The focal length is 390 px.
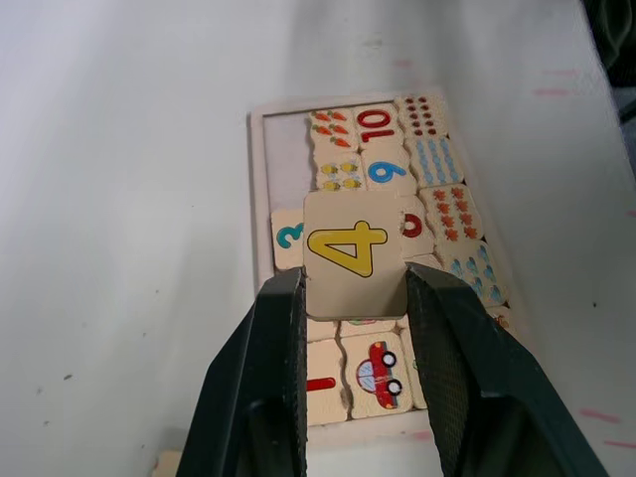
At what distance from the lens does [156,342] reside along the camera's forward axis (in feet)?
0.622

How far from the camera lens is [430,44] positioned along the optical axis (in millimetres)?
280

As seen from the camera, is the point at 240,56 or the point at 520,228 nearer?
the point at 520,228

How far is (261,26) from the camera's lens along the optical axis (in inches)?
11.57

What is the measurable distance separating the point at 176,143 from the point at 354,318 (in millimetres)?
197

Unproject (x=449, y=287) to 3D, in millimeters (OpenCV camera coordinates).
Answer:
(26, 10, 79)

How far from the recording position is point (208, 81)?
269 millimetres

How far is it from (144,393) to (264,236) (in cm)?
9.5

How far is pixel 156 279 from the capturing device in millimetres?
204

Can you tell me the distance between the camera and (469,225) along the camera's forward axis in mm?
209

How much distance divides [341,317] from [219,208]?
0.483ft

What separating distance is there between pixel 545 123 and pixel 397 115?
0.093m

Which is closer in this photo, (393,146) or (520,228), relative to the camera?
(520,228)

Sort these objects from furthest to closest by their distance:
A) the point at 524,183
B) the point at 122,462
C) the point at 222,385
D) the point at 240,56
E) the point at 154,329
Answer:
the point at 240,56, the point at 524,183, the point at 154,329, the point at 122,462, the point at 222,385

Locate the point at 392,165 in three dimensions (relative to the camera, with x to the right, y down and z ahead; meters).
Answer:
(0.042, -0.043, 0.227)

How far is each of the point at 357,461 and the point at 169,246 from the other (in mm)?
142

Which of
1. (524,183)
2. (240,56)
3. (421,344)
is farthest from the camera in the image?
(240,56)

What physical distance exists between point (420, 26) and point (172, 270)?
0.248m

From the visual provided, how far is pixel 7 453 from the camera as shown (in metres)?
0.170

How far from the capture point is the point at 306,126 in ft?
0.810

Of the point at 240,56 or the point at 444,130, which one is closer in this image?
the point at 444,130

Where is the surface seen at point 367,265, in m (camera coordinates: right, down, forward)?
(0.012, 0.007, 0.098)

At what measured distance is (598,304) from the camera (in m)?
0.192
